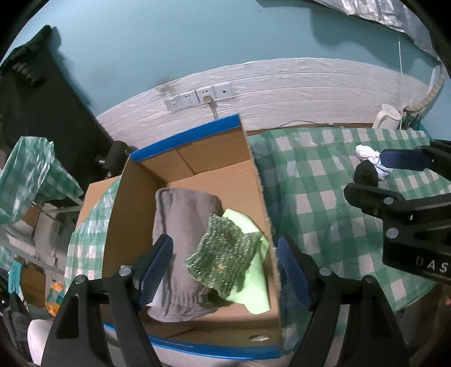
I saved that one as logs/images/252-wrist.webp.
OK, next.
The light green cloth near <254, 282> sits 8 inches from the camera.
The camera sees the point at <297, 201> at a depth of 10 inches.
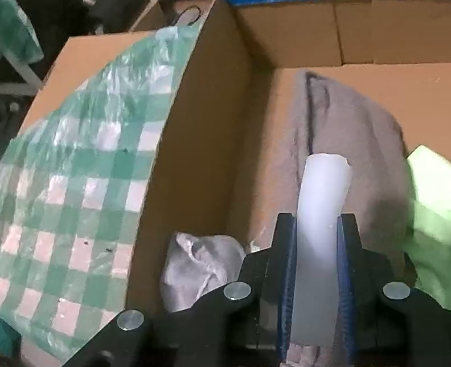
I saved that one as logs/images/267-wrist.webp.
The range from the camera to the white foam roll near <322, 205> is 5 inches.
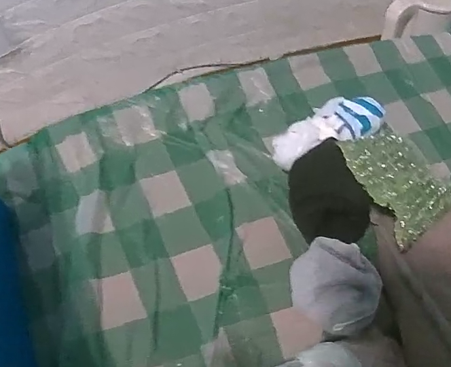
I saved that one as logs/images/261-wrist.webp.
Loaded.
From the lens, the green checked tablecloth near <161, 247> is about 11 inches away.
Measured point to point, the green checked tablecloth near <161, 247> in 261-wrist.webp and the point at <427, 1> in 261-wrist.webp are 28 inches apart.
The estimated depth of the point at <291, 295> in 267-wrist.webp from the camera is 4 inches.
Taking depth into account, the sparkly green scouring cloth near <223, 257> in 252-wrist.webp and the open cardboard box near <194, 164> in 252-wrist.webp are 8 inches apart.
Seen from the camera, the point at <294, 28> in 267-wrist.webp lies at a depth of 11 inches.
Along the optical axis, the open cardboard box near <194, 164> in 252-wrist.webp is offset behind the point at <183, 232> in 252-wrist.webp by 4 inches.
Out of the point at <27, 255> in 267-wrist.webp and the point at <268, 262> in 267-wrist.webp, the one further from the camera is the point at <27, 255> in 267-wrist.webp.
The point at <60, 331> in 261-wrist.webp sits 9 inches from the camera.
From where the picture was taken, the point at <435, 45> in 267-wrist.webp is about 10 inches away.
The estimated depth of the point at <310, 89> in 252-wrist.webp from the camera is 24 inches.
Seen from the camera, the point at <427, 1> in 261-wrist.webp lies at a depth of 27 inches.
